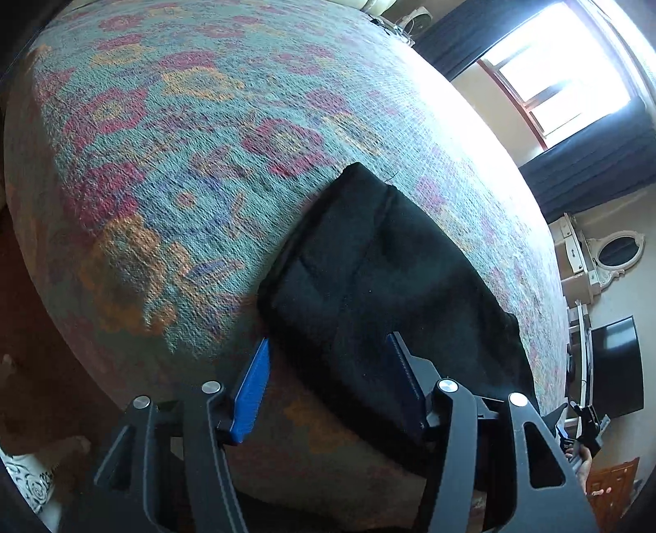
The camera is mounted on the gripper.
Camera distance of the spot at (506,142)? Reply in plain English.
The spot at (506,142) lies at roughly 2.127 m from the camera.
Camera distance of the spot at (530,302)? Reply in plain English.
The spot at (530,302) lies at roughly 0.390 m from the camera.
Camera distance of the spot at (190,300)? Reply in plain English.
The spot at (190,300) lies at roughly 0.106 m from the camera.
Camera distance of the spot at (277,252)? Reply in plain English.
The spot at (277,252) lies at roughly 0.139 m from the camera.
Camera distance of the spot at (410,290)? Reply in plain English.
The spot at (410,290) lies at roughly 0.161 m from the camera.
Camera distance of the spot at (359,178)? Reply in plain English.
The spot at (359,178) lies at roughly 0.165 m from the camera.
